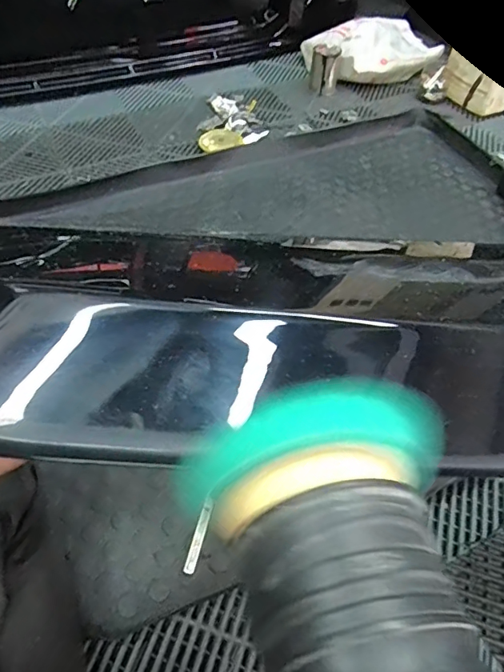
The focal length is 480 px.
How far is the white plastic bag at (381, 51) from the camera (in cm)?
137.1
